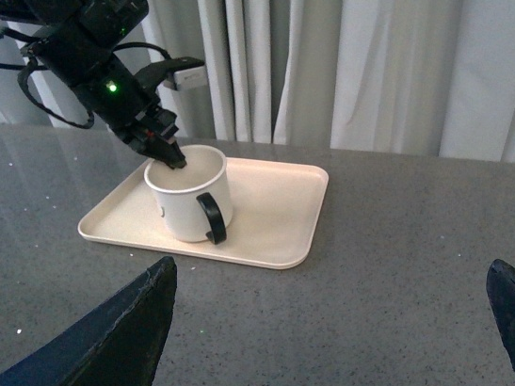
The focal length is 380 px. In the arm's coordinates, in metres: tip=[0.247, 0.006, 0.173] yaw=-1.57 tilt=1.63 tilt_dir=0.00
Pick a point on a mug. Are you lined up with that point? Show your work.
Mug: at (191, 194)
Spot straight below the gripper: below the picture
Gap right in the picture ~ -0.132 m
Gap up in the picture ~ 0.285 m
Picture right, in the arm's axes = (cos(yaw), sin(yaw)) = (cos(-1.57), sin(-1.57)) = (0.001, -1.000)
Picture up, in the arm's axes = (-sin(yaw), cos(yaw)) = (1.000, 0.001)
Move = gap right * picture right + gap up * picture up = -0.132 * (0.001, -1.000) + 0.285 * (1.000, 0.001) = (0.285, 0.132) m
Goal = tip + move = (0.247, 0.006) + (0.285, 0.132) = (0.532, 0.138) m
Length of the move = sqrt(0.285**2 + 0.132**2) = 0.314 m
Lined up (within 0.02 m)? 0.314 >= 0.02, so no
